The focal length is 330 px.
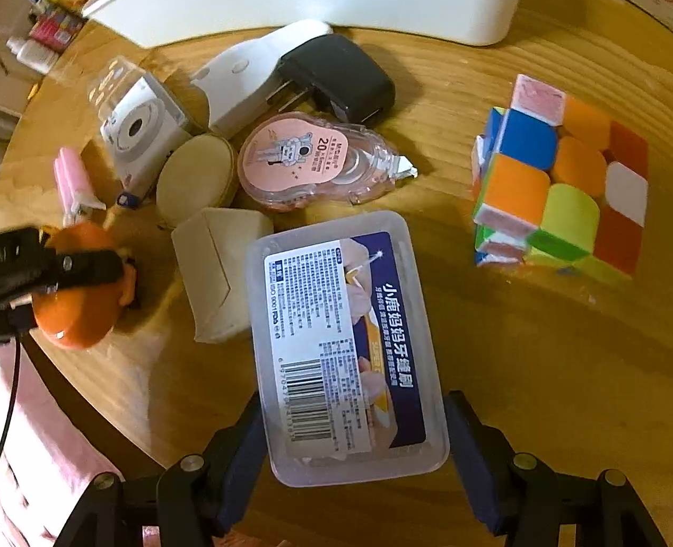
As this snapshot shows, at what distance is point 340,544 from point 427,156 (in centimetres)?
20.1

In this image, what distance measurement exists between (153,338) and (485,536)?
21.3cm

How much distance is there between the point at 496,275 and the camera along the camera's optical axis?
128mm

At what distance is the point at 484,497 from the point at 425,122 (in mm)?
153

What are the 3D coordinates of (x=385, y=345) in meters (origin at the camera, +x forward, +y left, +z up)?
(0.095, -0.014, -0.021)

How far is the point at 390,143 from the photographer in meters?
0.135

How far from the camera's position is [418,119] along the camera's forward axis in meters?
0.144

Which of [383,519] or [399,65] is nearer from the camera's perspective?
[383,519]

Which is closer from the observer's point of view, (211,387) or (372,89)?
(372,89)

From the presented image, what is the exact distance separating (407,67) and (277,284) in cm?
13.4

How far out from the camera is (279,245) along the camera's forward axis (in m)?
0.113

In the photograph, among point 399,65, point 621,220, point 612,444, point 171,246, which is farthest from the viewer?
point 171,246

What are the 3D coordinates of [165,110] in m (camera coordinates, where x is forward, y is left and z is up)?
(0.161, 0.104, 0.101)

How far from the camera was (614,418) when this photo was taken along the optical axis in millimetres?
104

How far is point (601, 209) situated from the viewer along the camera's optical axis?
0.071m

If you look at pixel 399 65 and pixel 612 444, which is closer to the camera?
pixel 612 444

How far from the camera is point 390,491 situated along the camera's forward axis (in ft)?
0.420

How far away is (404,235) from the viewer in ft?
0.343

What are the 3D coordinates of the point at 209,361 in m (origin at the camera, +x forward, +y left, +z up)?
(0.157, 0.067, -0.044)

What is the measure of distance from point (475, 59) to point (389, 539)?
0.851 ft

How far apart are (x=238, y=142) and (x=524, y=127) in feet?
0.461

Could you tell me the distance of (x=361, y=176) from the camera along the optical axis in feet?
0.429

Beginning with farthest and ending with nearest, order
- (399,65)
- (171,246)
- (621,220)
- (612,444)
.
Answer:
(171,246), (399,65), (612,444), (621,220)
